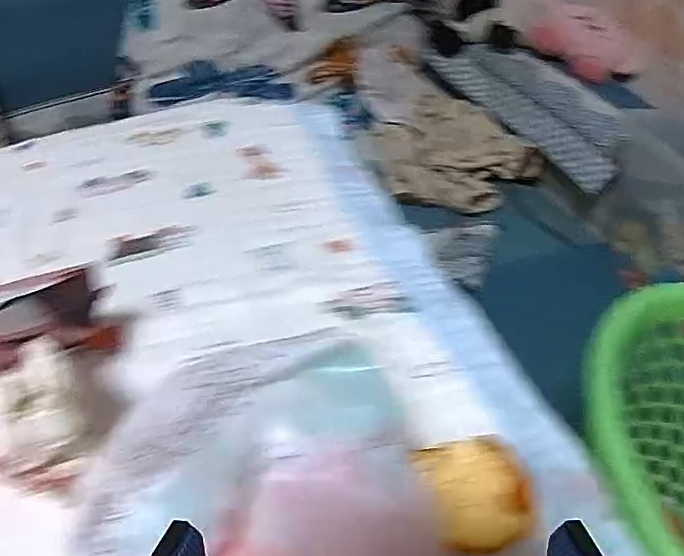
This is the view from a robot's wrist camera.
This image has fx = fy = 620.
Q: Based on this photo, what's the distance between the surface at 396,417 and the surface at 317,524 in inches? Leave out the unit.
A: 1.7
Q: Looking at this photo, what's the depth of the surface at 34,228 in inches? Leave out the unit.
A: 14.7
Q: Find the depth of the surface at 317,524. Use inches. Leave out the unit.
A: 7.1
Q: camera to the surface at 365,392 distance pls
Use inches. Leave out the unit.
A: 8.0
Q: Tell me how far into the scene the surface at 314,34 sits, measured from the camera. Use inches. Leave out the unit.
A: 43.2
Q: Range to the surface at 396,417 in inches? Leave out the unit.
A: 7.8
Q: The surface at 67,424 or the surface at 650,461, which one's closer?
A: surface at 67,424
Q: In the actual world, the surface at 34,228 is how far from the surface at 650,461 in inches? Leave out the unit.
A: 19.1
